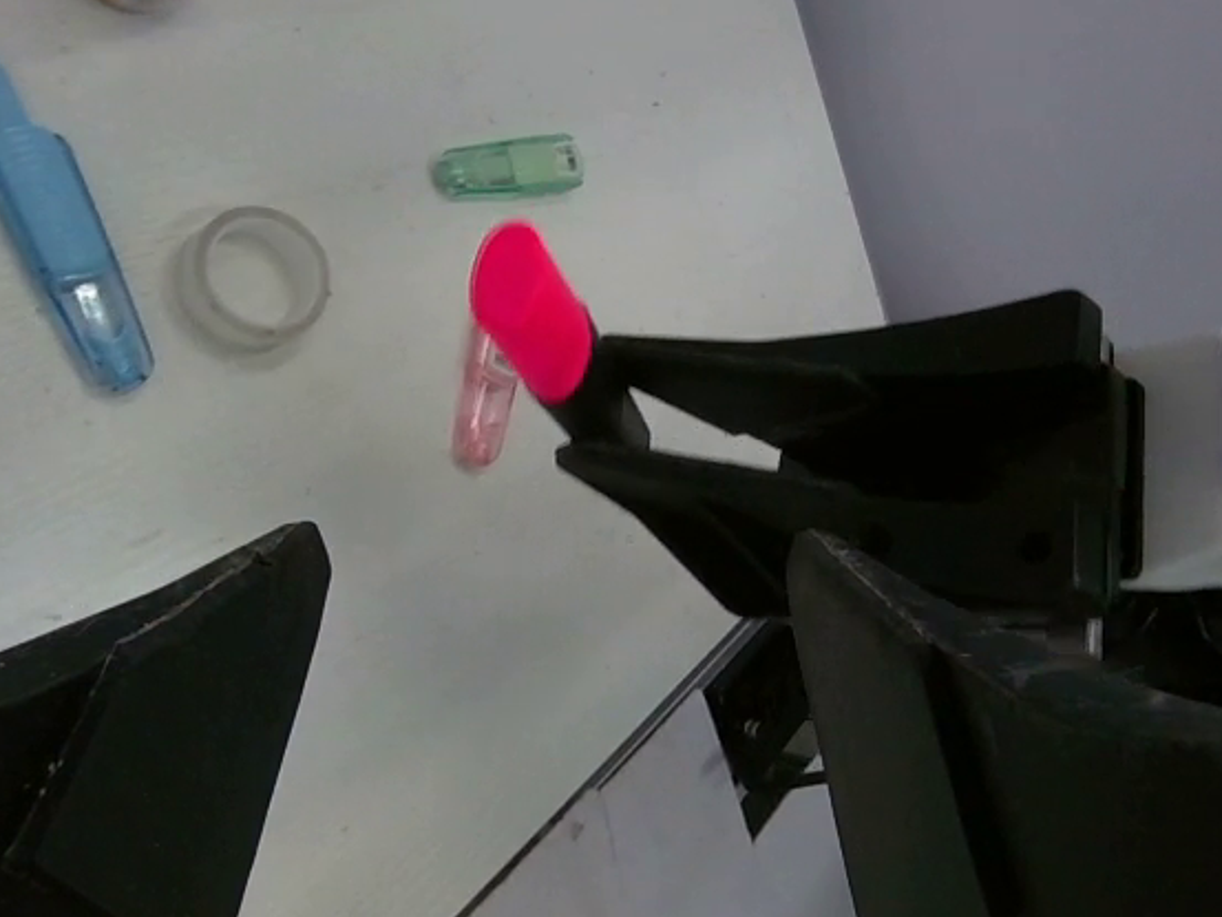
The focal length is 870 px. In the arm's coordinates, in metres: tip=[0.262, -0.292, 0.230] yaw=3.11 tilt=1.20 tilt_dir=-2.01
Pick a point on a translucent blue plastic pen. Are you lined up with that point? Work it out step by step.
Translucent blue plastic pen: at (29, 169)
Where the gripper would land if lowered vertically: (137, 560)
Gap right in the image ~ -0.047 m
Gap up in the image ~ 0.121 m
Image right, in the arm's axes = (cos(yaw), sin(yaw)) = (cos(3.11), sin(3.11)) = (-1.000, 0.032)
Image up, in the arm's axes = (-sin(yaw), cos(yaw)) = (-0.032, -1.000)
Move = gap right * image right + gap up * image up = -0.047 * (-1.000, 0.032) + 0.121 * (-0.032, -1.000) = (0.043, -0.123) m
Target = tip + move = (0.262, -0.292) + (0.043, -0.123) = (0.305, -0.415) m
Length of the move = sqrt(0.043**2 + (-0.123)**2) = 0.130 m
Lined up (within 0.02 m)? 0.130 >= 0.02, so no
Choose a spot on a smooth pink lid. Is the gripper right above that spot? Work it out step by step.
Smooth pink lid: at (529, 308)
Where the gripper would land if lowered vertically: (137, 560)
Gap right in the image ~ 0.005 m
Gap up in the image ~ 0.046 m
Image right, in the arm's axes = (cos(yaw), sin(yaw)) = (cos(3.11), sin(3.11)) = (-1.000, 0.032)
Image up, in the arm's axes = (-sin(yaw), cos(yaw)) = (-0.032, -1.000)
Move = gap right * image right + gap up * image up = 0.005 * (-1.000, 0.032) + 0.046 * (-0.032, -1.000) = (-0.006, -0.046) m
Target = tip + move = (0.262, -0.292) + (-0.006, -0.046) = (0.256, -0.338) m
Length of the move = sqrt((-0.006)**2 + (-0.046)**2) = 0.046 m
Lined up (within 0.02 m)? 0.046 >= 0.02, so no
